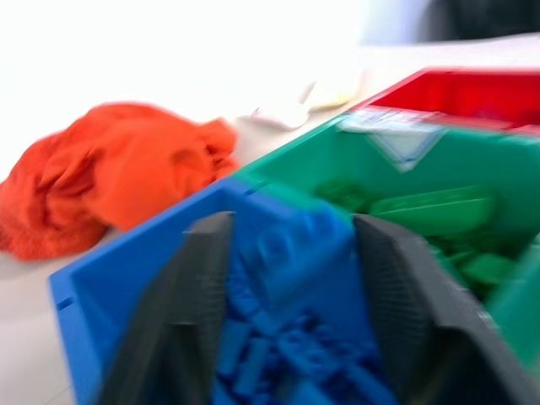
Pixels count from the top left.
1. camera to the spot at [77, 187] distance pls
13.5 in
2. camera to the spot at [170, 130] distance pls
14.3 in
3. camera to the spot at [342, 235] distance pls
4.1 in
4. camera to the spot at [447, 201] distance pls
7.8 in
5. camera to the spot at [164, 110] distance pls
15.3 in
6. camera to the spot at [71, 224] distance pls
14.1 in
